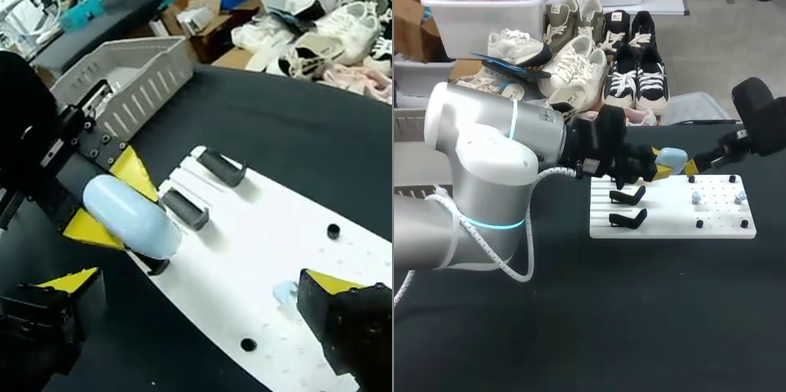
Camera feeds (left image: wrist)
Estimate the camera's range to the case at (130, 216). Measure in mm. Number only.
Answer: 118
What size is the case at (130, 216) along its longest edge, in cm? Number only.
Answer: 5.8
